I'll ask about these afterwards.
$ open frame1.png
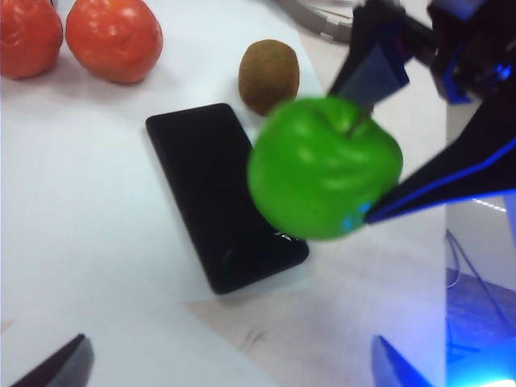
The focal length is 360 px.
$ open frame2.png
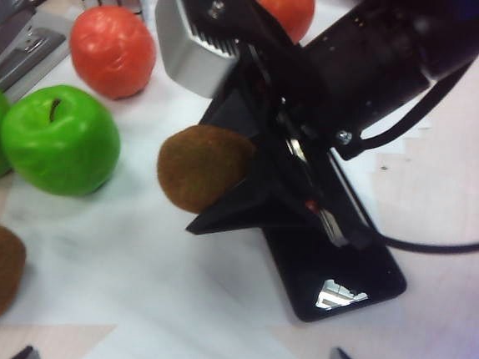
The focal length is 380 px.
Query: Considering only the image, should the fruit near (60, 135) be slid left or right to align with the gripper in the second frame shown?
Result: Right
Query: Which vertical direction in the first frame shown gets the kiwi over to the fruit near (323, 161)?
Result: Down
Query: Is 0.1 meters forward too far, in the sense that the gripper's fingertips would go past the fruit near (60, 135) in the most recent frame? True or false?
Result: False
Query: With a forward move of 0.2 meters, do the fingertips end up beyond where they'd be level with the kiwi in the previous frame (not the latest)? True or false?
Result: False
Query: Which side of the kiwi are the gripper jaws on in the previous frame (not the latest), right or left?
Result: Left
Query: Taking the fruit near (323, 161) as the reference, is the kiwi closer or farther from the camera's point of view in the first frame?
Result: Farther
